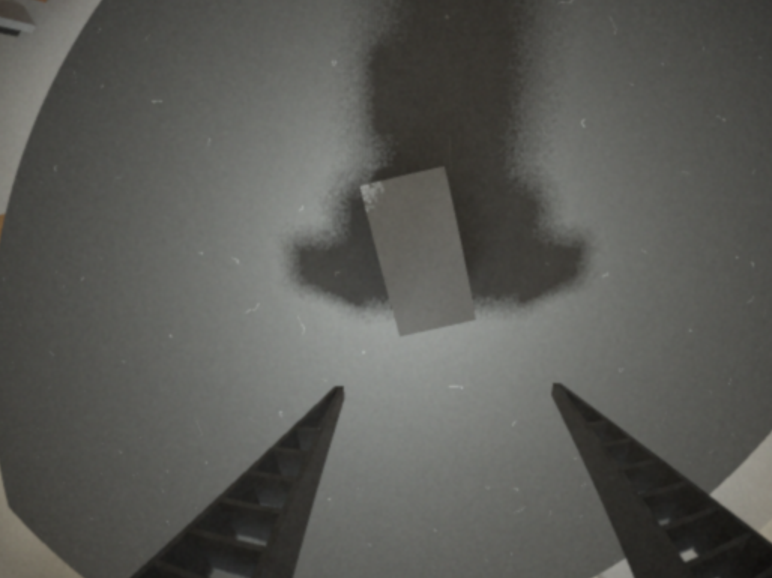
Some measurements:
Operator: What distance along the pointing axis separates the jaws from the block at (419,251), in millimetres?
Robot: Around 27 millimeters.
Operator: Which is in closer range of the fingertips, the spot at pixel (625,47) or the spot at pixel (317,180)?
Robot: The spot at pixel (317,180).
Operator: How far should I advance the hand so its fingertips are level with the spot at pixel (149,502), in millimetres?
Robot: Around 65 millimeters.
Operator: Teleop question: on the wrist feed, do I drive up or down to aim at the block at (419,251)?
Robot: Up.
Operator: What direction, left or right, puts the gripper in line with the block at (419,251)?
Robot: Left.
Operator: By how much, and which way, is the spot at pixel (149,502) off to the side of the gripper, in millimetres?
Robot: Left by 277 millimeters.
